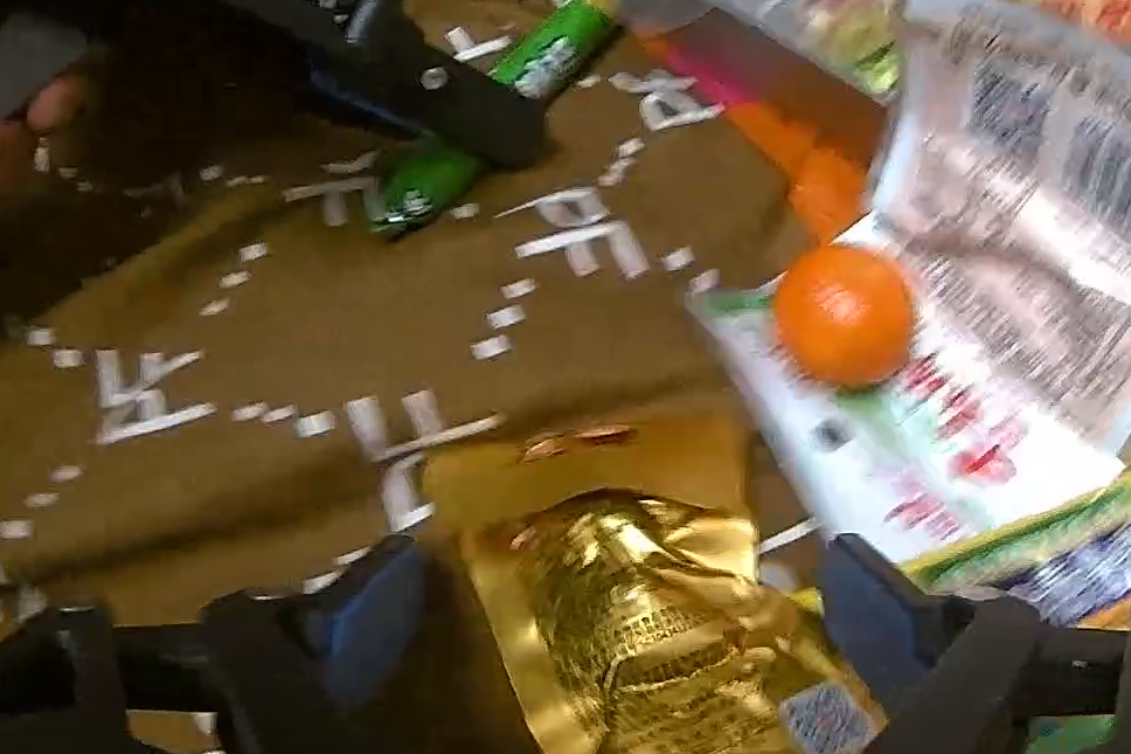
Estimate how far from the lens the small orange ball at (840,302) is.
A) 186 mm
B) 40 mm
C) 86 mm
A) 186 mm
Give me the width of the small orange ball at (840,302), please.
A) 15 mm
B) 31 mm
B) 31 mm
